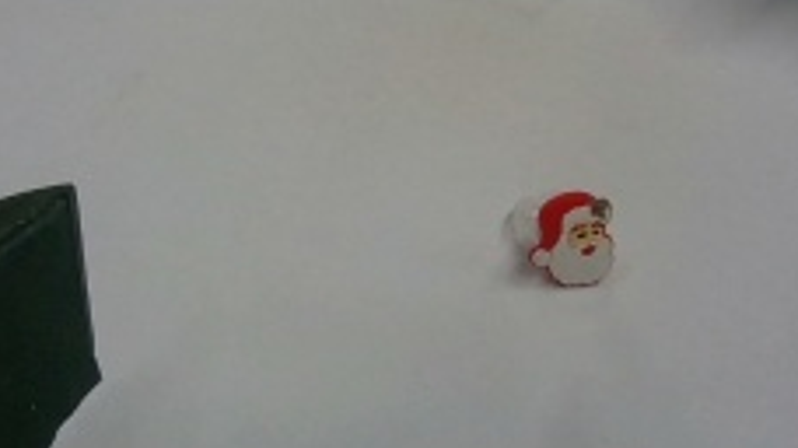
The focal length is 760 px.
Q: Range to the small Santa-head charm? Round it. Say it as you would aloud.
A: nineteen centimetres
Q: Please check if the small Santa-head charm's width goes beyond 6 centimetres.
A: no
